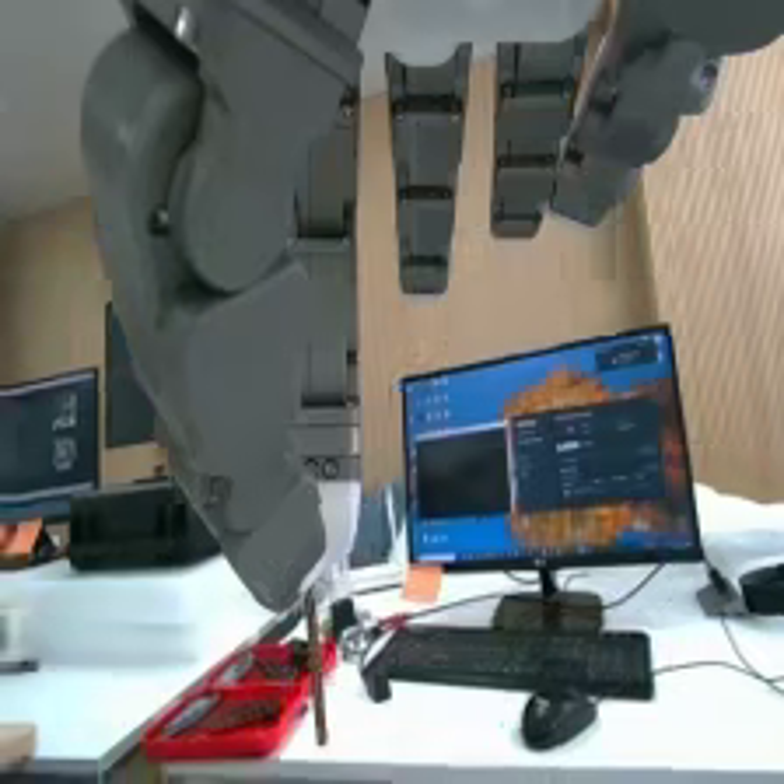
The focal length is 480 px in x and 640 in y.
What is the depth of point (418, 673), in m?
0.78
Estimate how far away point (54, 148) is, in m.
3.54
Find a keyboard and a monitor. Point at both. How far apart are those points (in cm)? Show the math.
Keyboard: at (617, 666), depth ≈ 68.5 cm
Monitor: at (575, 453), depth ≈ 90.8 cm
Difference in the image plane ≈ 21.1 cm
Depth difference = 90.8 − 68.5 = 22.3 cm
Total distance = √(difference in the image plane² + depth difference²) = √(21.1² + 22.3²) = 30.7 cm
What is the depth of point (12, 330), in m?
4.04
